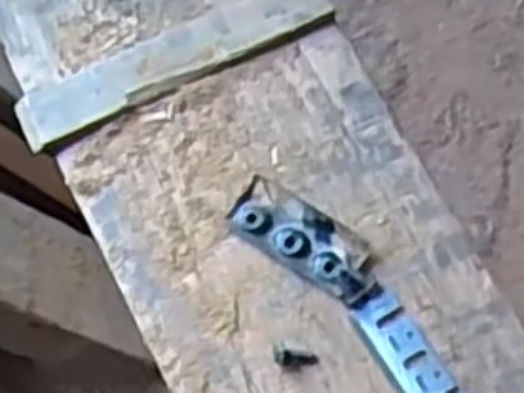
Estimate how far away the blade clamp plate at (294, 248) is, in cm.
61.2
